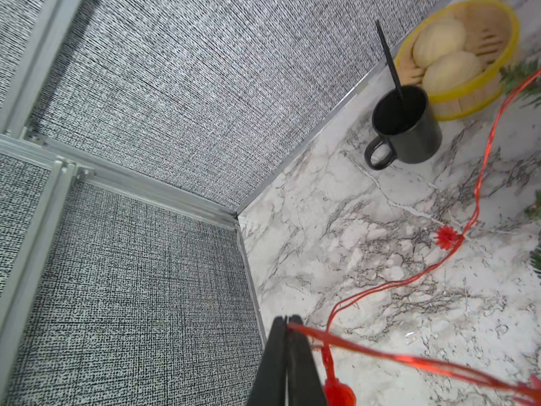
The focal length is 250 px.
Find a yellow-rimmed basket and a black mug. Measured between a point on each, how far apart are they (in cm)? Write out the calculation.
Yellow-rimmed basket: pixel (490, 20), depth ≈ 37.5 cm
Black mug: pixel (420, 143), depth ≈ 36.9 cm
Offset across the image ≈ 20.5 cm
Depth offset = 37.5 − 36.9 = 0.6 cm
Distance = √(offset across the image² + depth offset²) = √(20.5² + 0.6²) = 20.5 cm
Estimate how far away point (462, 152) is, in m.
0.377
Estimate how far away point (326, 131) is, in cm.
57.0
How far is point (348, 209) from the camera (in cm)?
46.8
